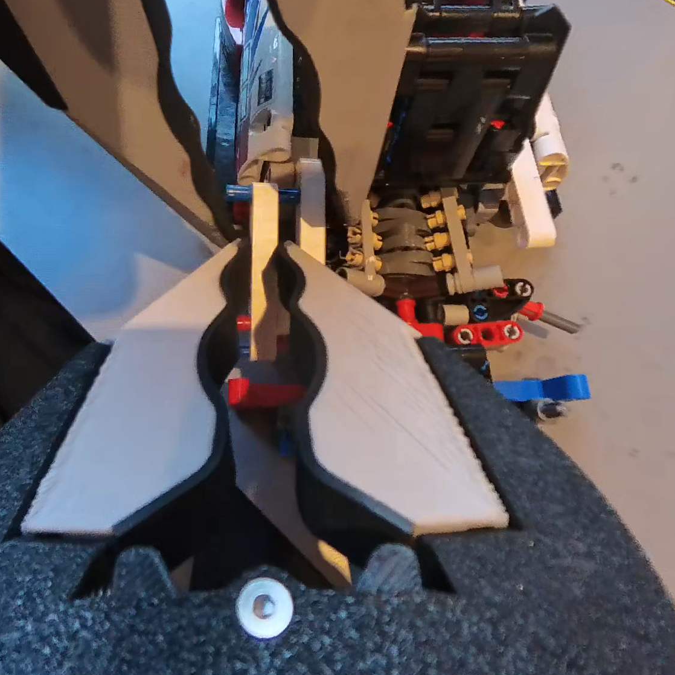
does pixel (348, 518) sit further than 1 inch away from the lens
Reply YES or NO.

YES

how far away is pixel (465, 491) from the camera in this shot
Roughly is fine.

Roughly 7 centimeters.

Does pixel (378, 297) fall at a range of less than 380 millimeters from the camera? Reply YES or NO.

YES

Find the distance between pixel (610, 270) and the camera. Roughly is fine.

Pixel (610, 270) sits about 22 centimeters away.

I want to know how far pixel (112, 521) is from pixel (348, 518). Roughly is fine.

My estimate is 3 centimeters.

